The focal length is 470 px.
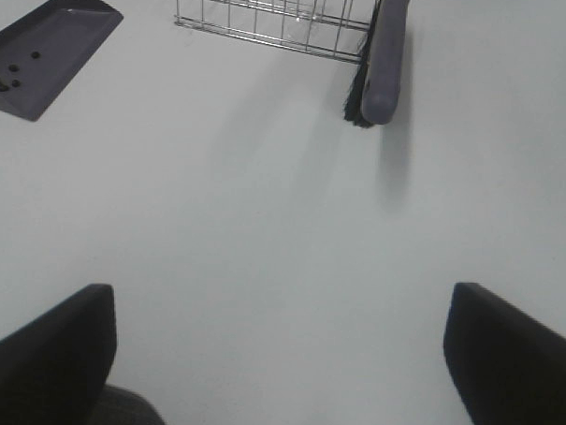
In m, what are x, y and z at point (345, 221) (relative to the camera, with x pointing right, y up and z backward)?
(0.060, -0.008, -0.448)

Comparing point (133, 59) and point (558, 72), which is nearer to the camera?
point (133, 59)

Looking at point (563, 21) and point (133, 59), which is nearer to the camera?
point (133, 59)

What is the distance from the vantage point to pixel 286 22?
0.66 m

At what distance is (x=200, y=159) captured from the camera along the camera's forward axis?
1.581 feet

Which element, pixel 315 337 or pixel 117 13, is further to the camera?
pixel 117 13

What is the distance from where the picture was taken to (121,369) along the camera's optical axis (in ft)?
1.15

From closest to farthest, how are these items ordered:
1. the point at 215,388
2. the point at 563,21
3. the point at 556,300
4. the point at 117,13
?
the point at 215,388 → the point at 556,300 → the point at 117,13 → the point at 563,21

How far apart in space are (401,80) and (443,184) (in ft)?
0.58

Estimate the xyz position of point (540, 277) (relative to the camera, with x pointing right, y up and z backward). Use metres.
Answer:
(0.231, -0.058, -0.428)

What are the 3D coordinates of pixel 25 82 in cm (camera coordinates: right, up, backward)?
(-29.0, 14.6, -52.7)

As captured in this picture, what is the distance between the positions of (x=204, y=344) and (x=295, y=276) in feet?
0.31

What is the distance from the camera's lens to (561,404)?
0.08 m

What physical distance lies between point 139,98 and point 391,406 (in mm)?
406

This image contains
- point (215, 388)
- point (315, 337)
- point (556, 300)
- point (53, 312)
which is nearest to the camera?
point (53, 312)

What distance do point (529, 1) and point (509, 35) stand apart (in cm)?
12.4

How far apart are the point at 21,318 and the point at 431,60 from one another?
1.827ft

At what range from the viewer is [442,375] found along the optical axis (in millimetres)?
367

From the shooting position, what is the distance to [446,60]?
0.63 metres

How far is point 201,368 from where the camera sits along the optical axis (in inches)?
13.96

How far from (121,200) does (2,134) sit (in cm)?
15.6

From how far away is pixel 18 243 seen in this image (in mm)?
405

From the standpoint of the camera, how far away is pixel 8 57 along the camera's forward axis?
0.55m
